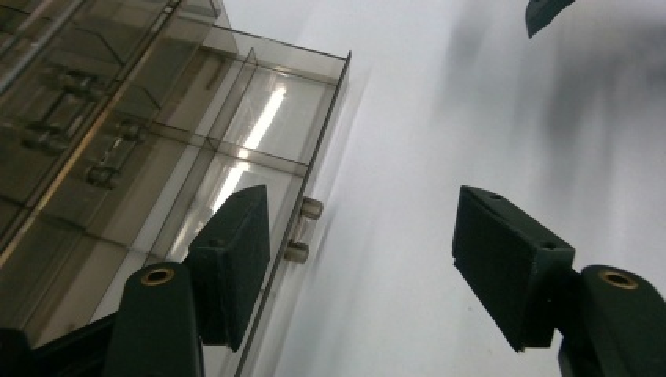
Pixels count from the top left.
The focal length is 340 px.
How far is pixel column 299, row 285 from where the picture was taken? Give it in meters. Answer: Its depth is about 0.192 m.
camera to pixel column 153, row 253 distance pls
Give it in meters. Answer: The depth is 0.195 m.
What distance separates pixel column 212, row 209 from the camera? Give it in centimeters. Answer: Looks like 20.7 cm.
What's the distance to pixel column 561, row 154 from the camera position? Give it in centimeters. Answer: Somewhere near 22.6 cm.
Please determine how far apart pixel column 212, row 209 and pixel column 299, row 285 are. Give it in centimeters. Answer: Somewhere around 7.0 cm.
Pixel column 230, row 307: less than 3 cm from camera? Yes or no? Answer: No.
